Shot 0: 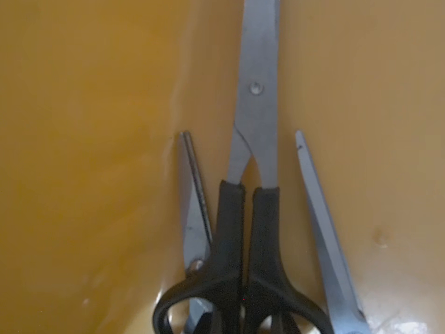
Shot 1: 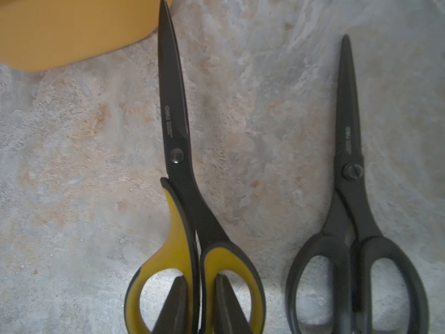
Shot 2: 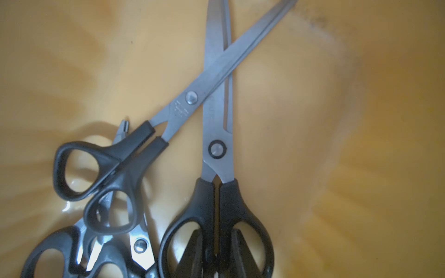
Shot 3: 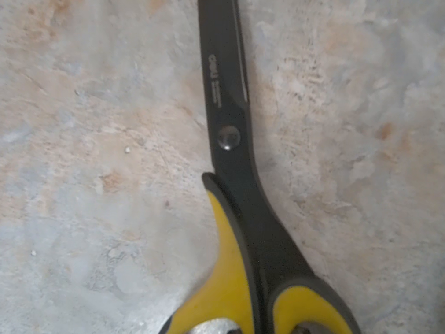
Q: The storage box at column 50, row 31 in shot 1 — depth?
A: 9.2 centimetres
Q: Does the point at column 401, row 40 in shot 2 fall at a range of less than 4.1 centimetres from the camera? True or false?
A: false
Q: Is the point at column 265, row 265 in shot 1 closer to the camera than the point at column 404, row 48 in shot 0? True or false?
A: false
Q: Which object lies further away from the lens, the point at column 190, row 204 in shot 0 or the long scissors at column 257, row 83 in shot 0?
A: the point at column 190, row 204 in shot 0
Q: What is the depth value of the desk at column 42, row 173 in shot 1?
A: 12.9 centimetres
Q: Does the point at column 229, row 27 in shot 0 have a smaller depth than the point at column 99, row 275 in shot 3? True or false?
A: true
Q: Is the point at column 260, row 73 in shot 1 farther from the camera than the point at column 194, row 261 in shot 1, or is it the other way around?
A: the point at column 260, row 73 in shot 1
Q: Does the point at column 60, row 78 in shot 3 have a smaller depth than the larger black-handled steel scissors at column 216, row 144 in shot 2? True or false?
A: false
